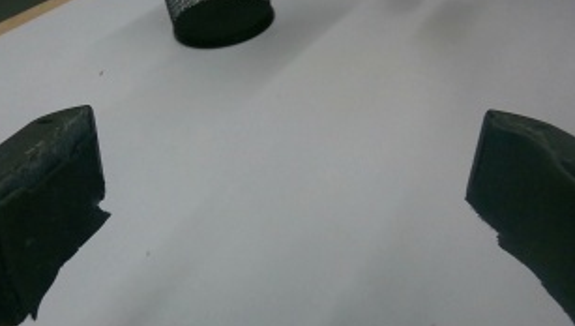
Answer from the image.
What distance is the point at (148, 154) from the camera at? Maybe 8.6 in.
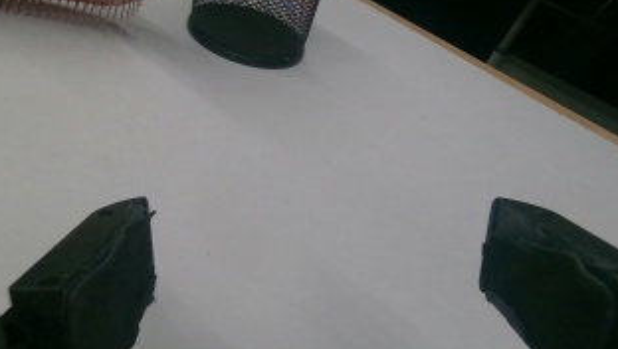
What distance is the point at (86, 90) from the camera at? Maybe 8.0 in.
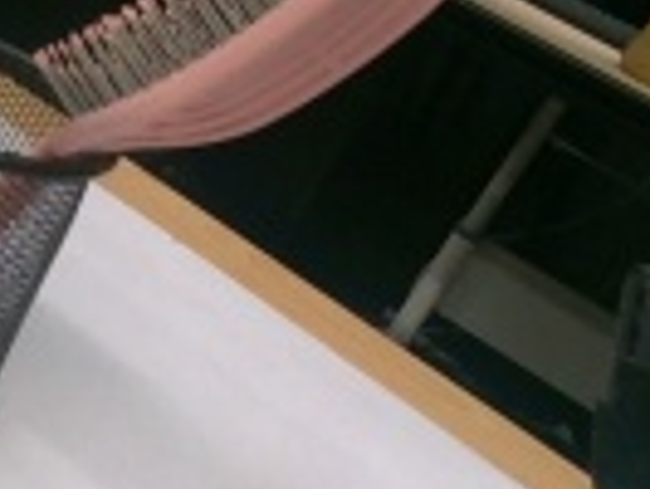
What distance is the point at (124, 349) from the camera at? Maybe 15.8 in.
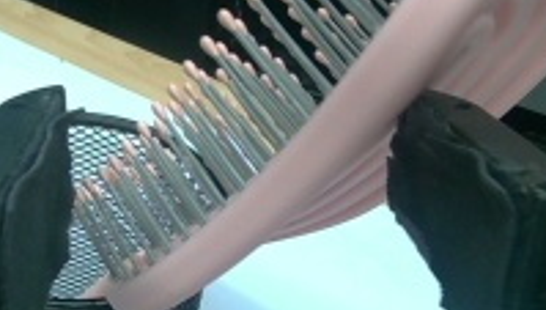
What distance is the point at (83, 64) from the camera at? Maybe 18.7 in.
